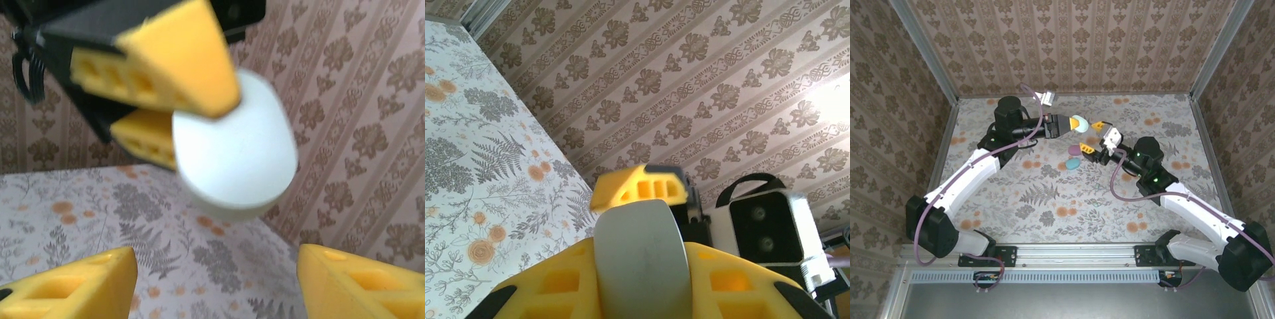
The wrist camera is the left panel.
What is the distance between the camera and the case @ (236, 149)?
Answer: Approx. 8.1 centimeters.
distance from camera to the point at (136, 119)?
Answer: Approx. 12.4 centimeters.
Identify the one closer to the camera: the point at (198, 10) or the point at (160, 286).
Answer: The point at (198, 10).
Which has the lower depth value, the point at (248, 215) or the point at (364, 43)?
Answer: The point at (248, 215).
